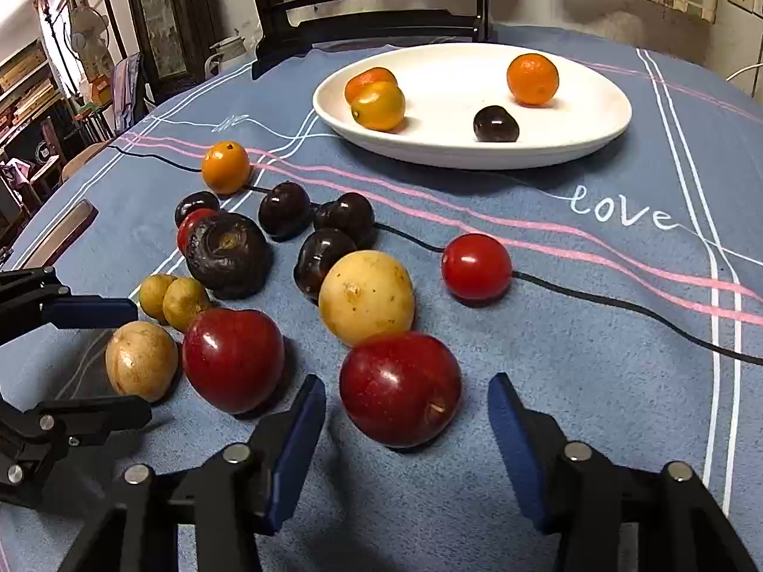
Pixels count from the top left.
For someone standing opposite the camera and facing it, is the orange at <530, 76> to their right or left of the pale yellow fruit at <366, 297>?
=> left
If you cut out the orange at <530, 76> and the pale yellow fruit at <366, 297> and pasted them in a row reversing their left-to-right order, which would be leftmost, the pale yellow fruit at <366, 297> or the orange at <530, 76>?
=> the orange
